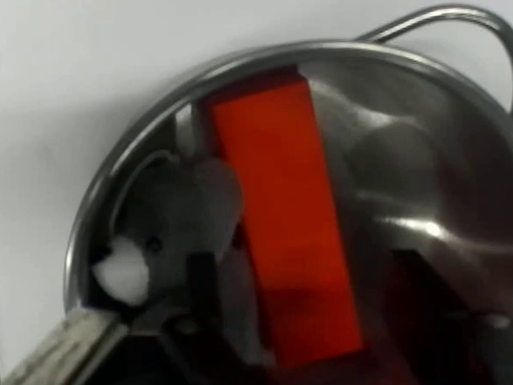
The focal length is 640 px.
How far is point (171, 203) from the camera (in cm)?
16.7
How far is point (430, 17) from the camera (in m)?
0.188
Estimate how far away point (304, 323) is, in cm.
19.4
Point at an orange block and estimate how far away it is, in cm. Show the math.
Pixel: (261, 111)
Endpoints: (243, 231), (334, 206)
Apparent size = sqrt((334 - 243)**2 + (231 - 206)**2) = 94 px
Physical size ~ 2.7 cm
Depth = focal length * physical size / apparent size = 640 * 2.7 / 94 = 18.4 cm
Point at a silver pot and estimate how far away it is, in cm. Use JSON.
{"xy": [435, 172], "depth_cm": 18.7}
